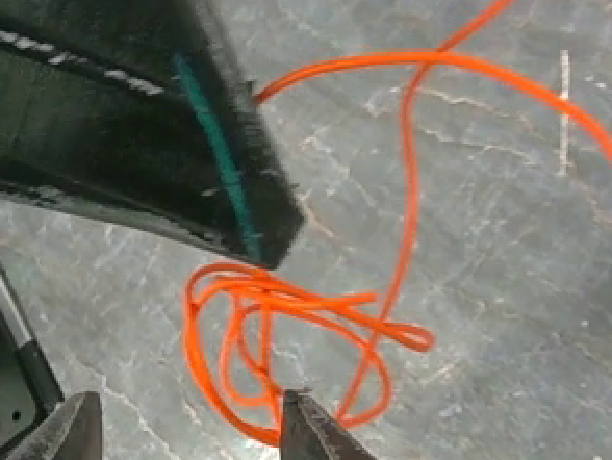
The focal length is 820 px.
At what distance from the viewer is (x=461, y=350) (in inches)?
16.04

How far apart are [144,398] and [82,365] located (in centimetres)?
4.8

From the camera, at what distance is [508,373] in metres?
0.40

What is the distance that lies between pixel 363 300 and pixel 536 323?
83mm

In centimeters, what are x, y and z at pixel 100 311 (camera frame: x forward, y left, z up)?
(47.8, 12.3, -4.9)

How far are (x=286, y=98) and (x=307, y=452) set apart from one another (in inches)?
15.27

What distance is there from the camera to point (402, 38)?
47.9 centimetres

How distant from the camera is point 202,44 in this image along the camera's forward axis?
13.4 centimetres

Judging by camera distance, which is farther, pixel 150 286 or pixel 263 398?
pixel 150 286

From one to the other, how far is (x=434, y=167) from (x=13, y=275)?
269 millimetres

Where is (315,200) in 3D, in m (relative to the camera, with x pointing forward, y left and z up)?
(0.460, -0.004, 0.015)

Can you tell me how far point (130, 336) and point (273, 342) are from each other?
0.09m

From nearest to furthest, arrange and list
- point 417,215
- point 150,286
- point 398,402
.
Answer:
point 398,402
point 417,215
point 150,286

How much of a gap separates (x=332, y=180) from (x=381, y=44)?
0.08m

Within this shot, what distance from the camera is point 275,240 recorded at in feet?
0.50

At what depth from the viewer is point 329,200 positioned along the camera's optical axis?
0.46 meters

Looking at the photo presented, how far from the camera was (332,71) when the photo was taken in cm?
48.5

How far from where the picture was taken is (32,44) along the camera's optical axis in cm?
12.7

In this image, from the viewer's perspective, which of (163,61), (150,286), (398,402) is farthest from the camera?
(150,286)

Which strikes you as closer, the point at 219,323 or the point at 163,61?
the point at 163,61

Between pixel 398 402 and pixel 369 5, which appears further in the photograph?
pixel 369 5

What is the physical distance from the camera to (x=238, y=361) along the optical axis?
44.3 cm

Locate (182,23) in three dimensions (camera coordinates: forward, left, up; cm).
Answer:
(13.2, 2.0, 3.3)
